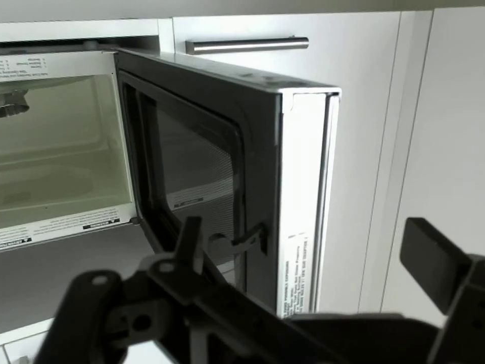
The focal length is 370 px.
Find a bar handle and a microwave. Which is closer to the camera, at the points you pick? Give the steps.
Bar handle: at (294, 42), depth ≈ 52.1 cm
Microwave: at (90, 137), depth ≈ 80.2 cm
Depths: 52.1 < 80.2
Closer to the camera: bar handle
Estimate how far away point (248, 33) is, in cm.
50.8
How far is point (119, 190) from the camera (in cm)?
62.5
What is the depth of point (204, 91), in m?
0.24
